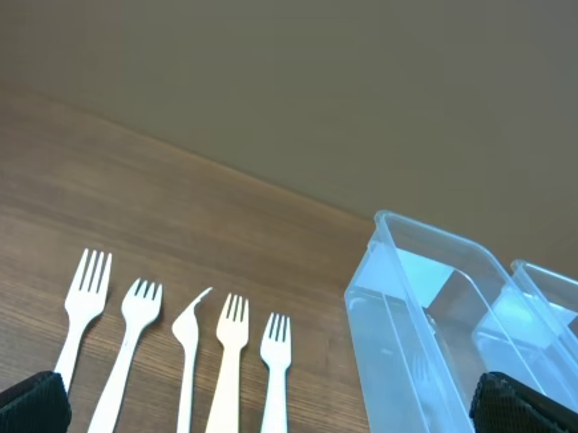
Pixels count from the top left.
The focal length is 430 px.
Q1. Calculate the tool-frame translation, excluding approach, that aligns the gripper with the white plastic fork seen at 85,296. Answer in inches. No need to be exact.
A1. 6 inches to the left, then 4 inches down

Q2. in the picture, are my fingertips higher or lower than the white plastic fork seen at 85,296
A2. Lower

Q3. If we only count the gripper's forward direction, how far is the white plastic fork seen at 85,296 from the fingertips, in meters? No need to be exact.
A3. About 0.20 meters

